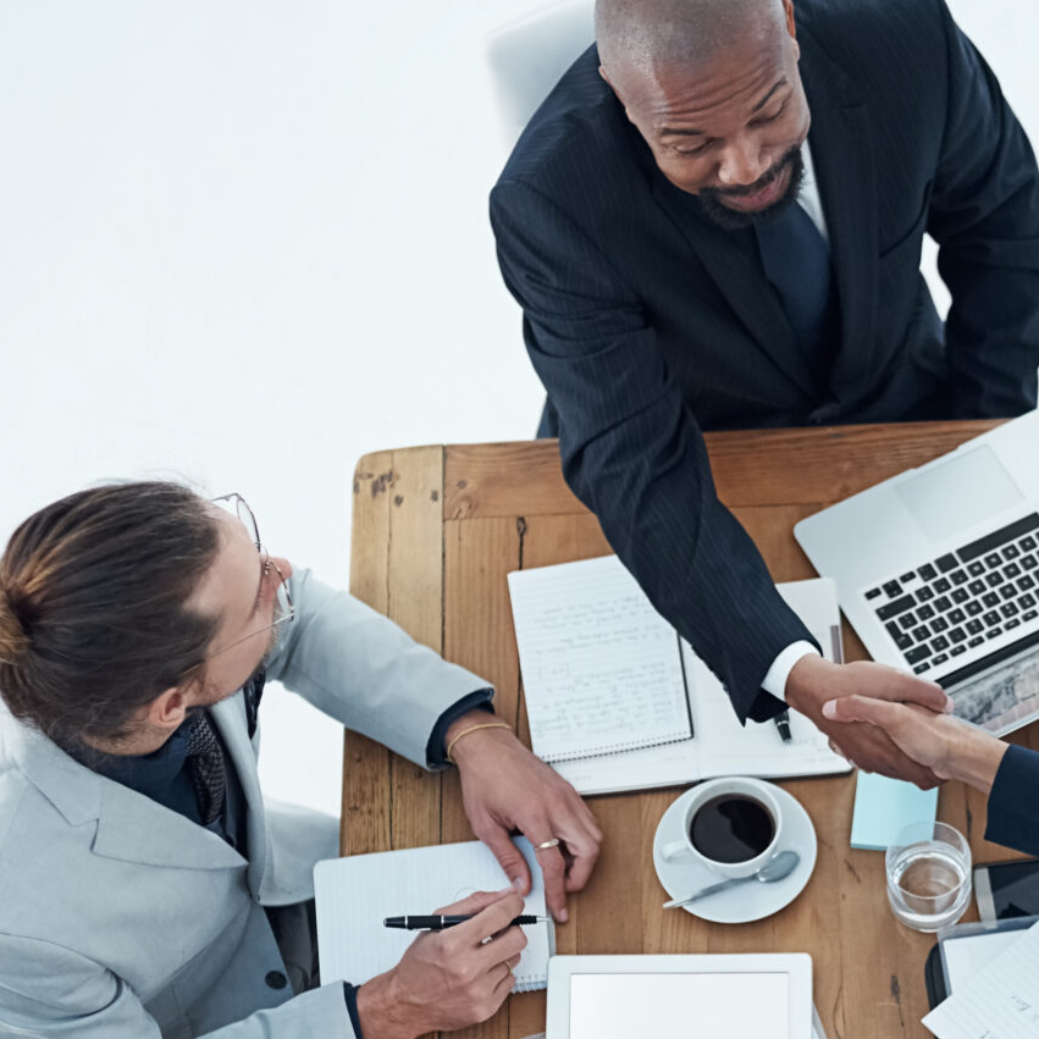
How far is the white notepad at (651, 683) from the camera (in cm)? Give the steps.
Opposite edges: (515, 642), (837, 642)
Actual size ≈ 33.0 cm
Size in pixels = 837 - 515 = 322 px
Focal length ≈ 2070 px
Depth = focal length × actual size / size in pixels = 2070 × 33.0 / 322 = 212.1 cm
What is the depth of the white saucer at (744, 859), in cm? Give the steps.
Opposite edges: (652, 849), (817, 849)
Actual size ≈ 15.8 cm
Size in pixels = 817 - 652 = 165 px
Depth = focal length × actual size / size in pixels = 2070 × 15.8 / 165 = 198.2 cm
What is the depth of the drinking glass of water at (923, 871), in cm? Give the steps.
Opposite edges: (936, 823), (936, 934)
Actual size ≈ 10.6 cm
Size in pixels = 934 - 823 = 111 px
Depth = focal length × actual size / size in pixels = 2070 × 10.6 / 111 = 197.7 cm
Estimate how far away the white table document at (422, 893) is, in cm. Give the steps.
Opposite edges: (314, 914), (547, 914)
Actual size ≈ 22.9 cm
Size in pixels = 547 - 314 = 233 px
Depth = focal length × actual size / size in pixels = 2070 × 22.9 / 233 = 203.4 cm
